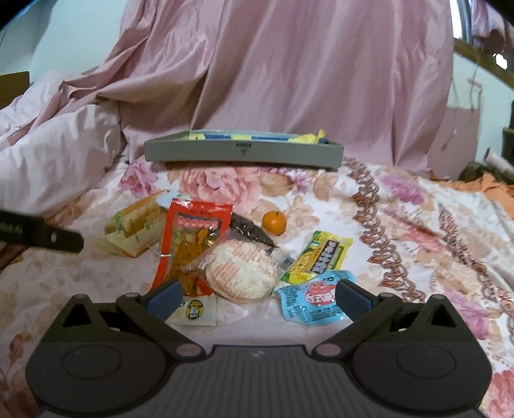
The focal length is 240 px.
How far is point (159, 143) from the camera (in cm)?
36.7
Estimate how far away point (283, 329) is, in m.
0.189
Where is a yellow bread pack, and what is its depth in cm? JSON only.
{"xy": [136, 229], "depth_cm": 26.1}
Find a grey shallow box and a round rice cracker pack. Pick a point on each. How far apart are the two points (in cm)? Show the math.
Grey shallow box: pixel (242, 150), depth ~ 36.9 cm
Round rice cracker pack: pixel (241, 268), depth ~ 22.9 cm
Offset across the image ~ 16.0 cm
Depth offset = 36.9 - 22.9 = 14.0 cm
Total distance = sqrt(offset across the image**2 + depth offset**2) = sqrt(16.0**2 + 14.0**2) = 21.3 cm
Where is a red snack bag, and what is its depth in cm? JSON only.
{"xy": [191, 244], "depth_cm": 26.3}
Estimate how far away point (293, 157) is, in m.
0.372
